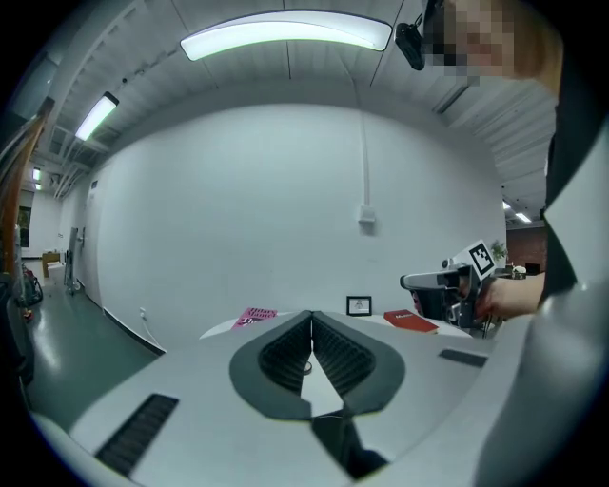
**depth from camera for point (230, 193)
1: 81.8 cm
2: 137.4 cm**
1

**Please report the distance between the lens and point (173, 264).
1: 80.7 cm
2: 174.2 cm**
1

**Compute the depth of point (203, 297) in camera coordinates.
1: 131.1 cm
2: 79.5 cm
3: 216.1 cm**
2

**Say whether point (344, 172) is located less than 33 cm from the camera that shot this.
1: No
2: Yes**
1

